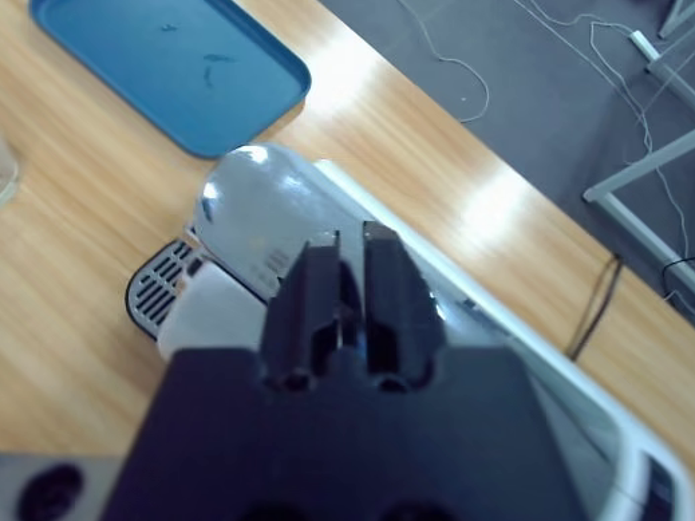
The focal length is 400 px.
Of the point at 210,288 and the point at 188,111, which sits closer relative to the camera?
the point at 210,288

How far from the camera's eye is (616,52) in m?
2.192

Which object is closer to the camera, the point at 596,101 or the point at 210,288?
the point at 210,288

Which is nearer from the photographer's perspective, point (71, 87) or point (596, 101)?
point (71, 87)

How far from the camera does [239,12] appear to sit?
424 millimetres

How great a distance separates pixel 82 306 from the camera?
0.292m

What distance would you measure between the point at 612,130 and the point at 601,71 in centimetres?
39.7

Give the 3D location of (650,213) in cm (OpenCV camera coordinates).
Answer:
(135.1, -21.0, 177.8)

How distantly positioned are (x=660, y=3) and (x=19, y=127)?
3.770m

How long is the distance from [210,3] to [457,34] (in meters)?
1.657

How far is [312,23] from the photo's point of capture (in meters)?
0.466

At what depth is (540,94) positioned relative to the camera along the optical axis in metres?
1.817

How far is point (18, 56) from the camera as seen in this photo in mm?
336

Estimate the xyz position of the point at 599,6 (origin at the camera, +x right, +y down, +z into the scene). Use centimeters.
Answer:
(149.2, -150.9, 231.9)

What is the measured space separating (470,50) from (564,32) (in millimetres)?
725

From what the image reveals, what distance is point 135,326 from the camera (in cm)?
29.9

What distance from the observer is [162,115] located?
1.184 ft
